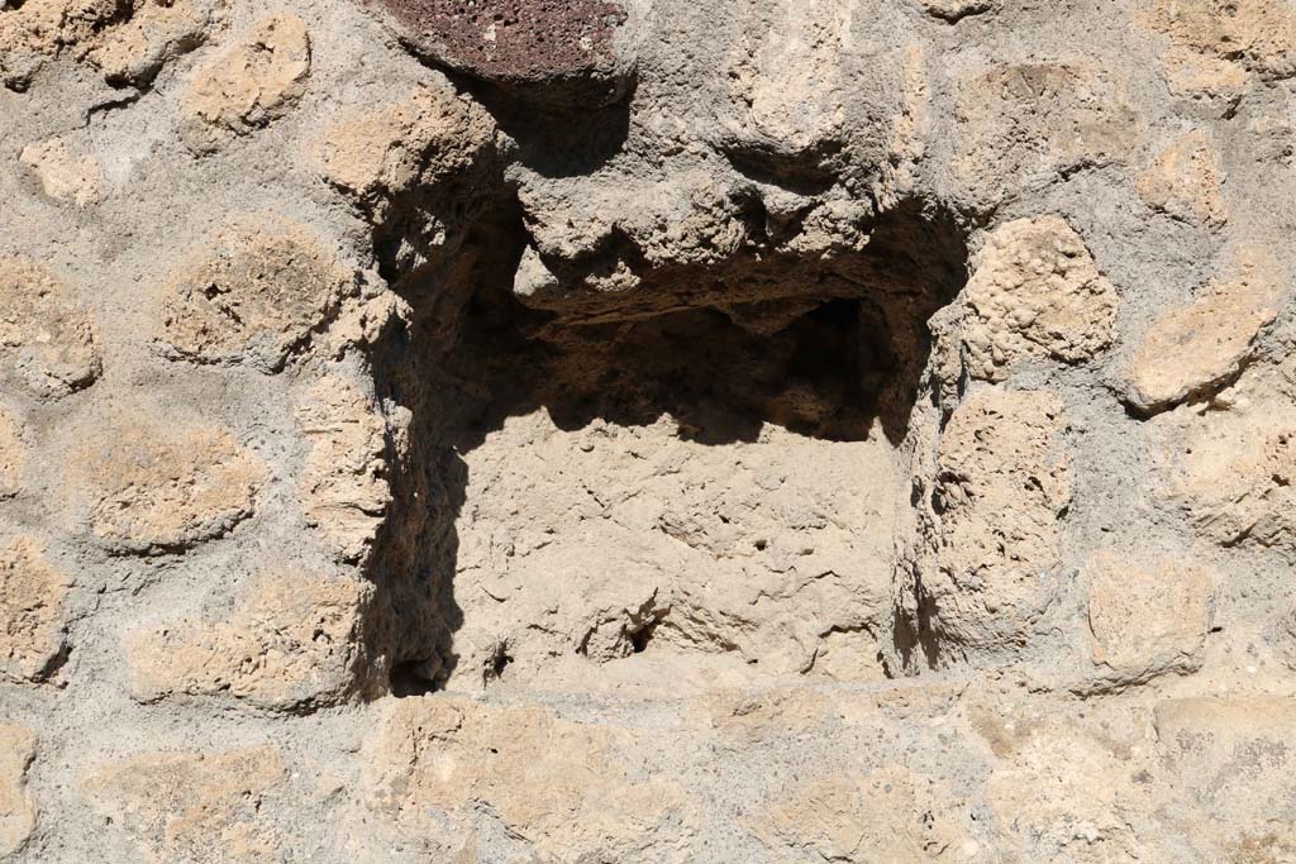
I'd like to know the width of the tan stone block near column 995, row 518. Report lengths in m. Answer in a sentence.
The tan stone block near column 995, row 518 has a width of 0.09 m.

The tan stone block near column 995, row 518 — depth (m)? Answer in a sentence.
Measured from the camera, the tan stone block near column 995, row 518 is 1.46 m away.

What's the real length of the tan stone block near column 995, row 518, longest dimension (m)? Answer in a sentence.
Measured end to end, the tan stone block near column 995, row 518 is approximately 0.19 m.

